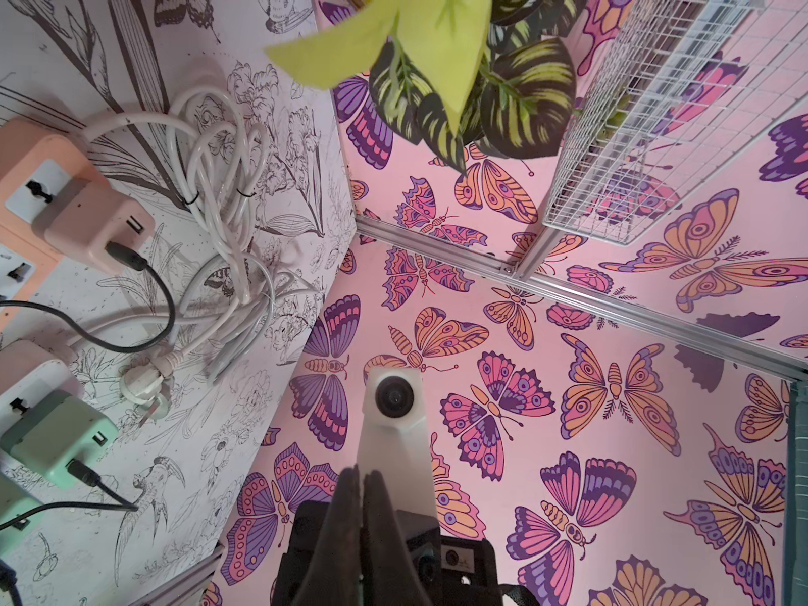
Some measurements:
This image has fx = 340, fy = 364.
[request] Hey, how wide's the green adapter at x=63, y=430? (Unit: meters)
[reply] Best guess: 0.054 metres.
